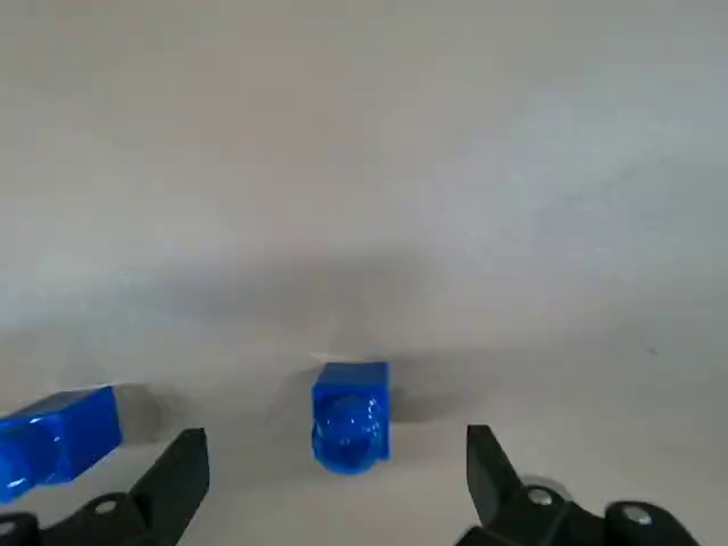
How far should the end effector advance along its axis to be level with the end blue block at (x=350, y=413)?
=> About 2.1 centimeters, forward only.
